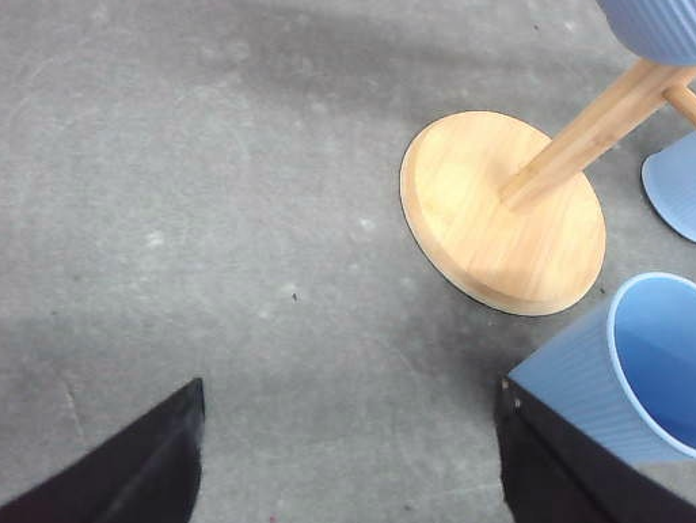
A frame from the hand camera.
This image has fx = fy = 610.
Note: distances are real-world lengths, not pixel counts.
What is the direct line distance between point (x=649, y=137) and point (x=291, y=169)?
About 0.321 m.
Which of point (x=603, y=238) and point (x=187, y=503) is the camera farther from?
Point (x=603, y=238).
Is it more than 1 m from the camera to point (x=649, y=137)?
Nope.
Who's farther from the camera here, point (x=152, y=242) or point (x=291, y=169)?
Point (x=291, y=169).
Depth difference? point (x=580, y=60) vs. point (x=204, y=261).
About 0.195 m.
